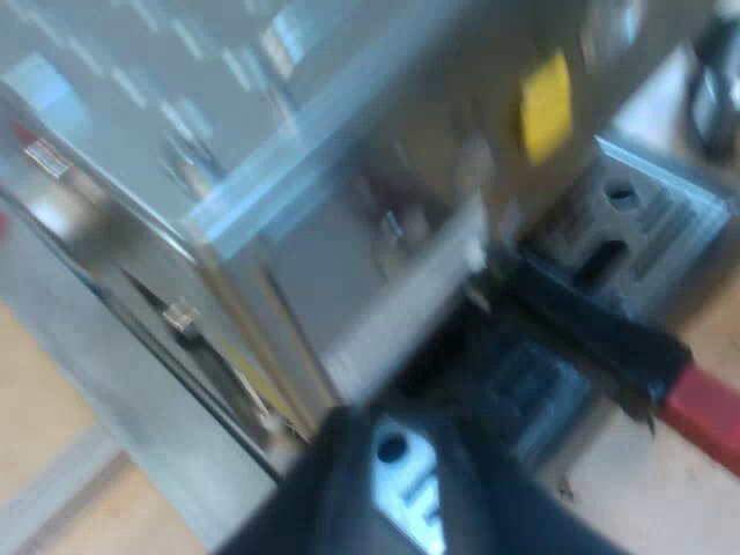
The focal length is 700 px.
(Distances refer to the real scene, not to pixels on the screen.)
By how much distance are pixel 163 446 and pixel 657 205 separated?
0.34 meters

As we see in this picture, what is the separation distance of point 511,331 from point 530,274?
0.127ft

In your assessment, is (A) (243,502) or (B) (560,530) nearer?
(B) (560,530)

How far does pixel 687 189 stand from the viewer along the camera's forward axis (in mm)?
446

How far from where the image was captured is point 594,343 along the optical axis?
0.36 m

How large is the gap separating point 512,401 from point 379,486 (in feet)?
0.28

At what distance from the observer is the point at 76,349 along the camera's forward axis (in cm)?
47.4

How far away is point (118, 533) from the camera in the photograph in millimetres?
452

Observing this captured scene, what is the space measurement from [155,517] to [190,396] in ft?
0.28

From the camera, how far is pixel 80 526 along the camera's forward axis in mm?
457

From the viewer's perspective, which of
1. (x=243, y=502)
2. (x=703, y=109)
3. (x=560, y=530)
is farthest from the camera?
(x=703, y=109)

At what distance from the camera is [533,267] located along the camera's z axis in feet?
1.31

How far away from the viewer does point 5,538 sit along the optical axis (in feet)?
1.46

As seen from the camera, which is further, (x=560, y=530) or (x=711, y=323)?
(x=711, y=323)

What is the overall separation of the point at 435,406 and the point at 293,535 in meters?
0.32

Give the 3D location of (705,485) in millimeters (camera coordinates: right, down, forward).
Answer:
(187, 109, 406)

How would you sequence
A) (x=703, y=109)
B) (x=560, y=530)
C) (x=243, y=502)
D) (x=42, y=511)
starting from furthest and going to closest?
(x=703, y=109) > (x=42, y=511) > (x=243, y=502) > (x=560, y=530)

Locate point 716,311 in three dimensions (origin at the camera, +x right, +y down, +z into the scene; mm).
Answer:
(220, 11, 461)

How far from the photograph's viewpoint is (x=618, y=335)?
36.0 cm

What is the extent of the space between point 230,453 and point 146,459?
0.05 metres

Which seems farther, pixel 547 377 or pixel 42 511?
pixel 42 511

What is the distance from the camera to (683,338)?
456mm

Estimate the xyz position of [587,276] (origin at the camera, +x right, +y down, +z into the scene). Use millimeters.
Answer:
(126, -11, 424)
